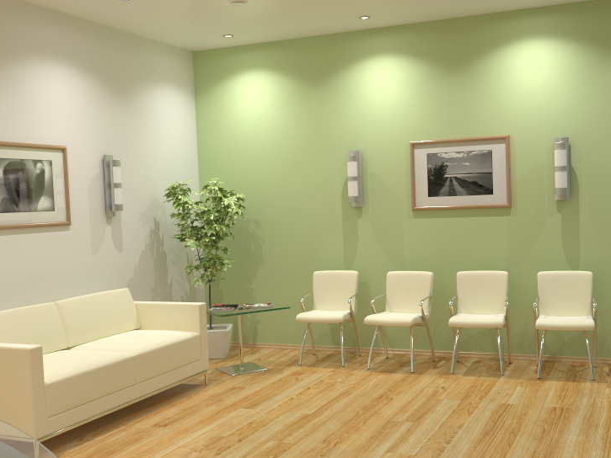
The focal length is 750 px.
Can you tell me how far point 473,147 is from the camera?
7251mm

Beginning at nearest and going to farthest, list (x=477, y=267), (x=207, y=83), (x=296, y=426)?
(x=296, y=426), (x=477, y=267), (x=207, y=83)

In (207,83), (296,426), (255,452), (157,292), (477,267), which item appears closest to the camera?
(255,452)

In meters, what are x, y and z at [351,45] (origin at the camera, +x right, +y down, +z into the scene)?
(0.48, -1.90, 7.74)

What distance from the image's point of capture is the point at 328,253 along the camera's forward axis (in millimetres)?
7965

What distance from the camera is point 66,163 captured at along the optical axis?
21.9ft

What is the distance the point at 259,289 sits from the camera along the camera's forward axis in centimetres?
834

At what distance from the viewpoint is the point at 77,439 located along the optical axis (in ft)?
17.5

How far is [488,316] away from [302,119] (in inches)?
114

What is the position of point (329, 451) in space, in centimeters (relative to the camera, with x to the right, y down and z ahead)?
(15, 144, 479)

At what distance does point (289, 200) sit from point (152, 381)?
2.80 meters

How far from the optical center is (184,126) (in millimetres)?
8375

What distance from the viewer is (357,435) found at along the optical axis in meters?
5.08

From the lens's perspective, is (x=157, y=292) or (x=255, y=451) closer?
(x=255, y=451)

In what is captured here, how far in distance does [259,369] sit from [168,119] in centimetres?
285

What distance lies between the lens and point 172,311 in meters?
6.77

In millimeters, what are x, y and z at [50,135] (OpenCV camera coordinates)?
(-2180, -805, 6545)

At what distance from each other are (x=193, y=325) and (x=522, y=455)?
3215 millimetres

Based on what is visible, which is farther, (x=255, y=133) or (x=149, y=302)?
(x=255, y=133)

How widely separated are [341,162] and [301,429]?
3.36 metres

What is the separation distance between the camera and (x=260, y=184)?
8.27m

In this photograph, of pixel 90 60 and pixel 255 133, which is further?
pixel 255 133

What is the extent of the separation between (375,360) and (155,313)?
7.23 ft
